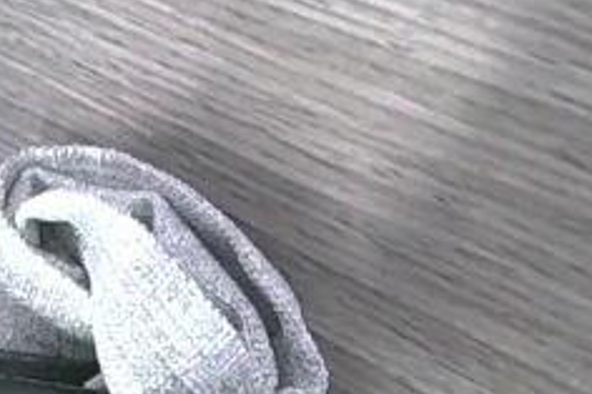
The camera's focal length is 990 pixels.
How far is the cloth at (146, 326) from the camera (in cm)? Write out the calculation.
Actual size ~ 3.3 cm
Edge pixels: (106, 391), (219, 212)
Size in the image = sqrt((219 - 106)**2 + (391 - 212)**2) = 212 px
Depth = focal length * actual size / size in the image = 990 * 3.3 / 212 = 15.4 cm
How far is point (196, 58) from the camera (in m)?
0.155
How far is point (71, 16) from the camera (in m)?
0.167
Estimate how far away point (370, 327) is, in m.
0.151
